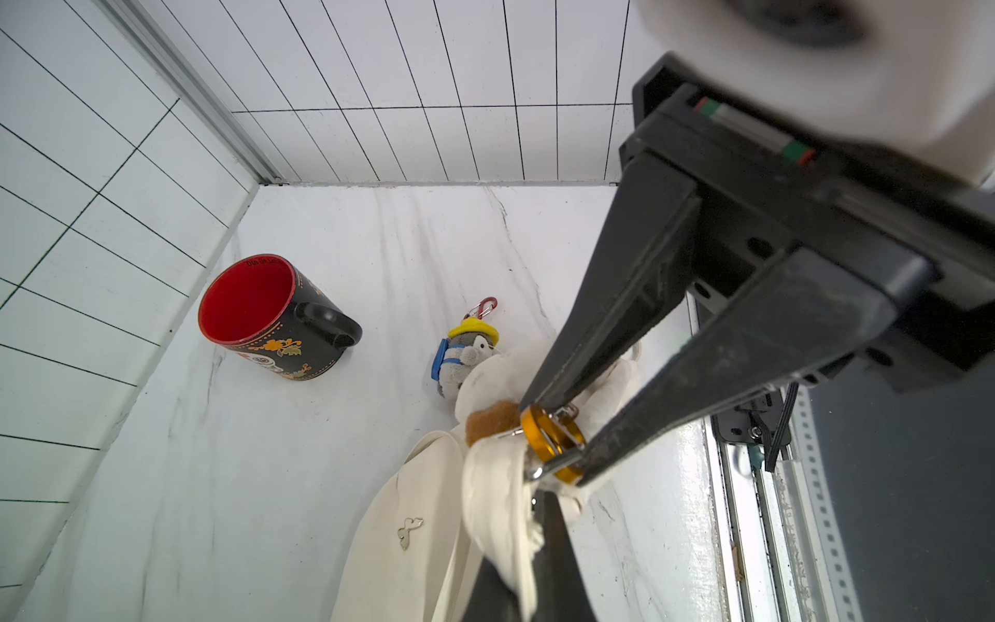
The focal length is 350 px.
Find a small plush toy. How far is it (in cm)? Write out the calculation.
Position in the image: (468, 344)
Opposite edges: (437, 385), (485, 323)
Size in the image = √((485 - 437)² + (385 - 323)²) = 78 px
Actual size ≈ 8.1 cm
Distance from the camera = focal length × actual size / size in the image = 350 × 8.1 / 78 = 36.3 cm
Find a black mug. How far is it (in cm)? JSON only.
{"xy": [271, 294], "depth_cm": 40.1}
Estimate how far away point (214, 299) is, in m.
0.365
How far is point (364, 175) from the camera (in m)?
0.616
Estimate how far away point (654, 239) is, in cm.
8.9
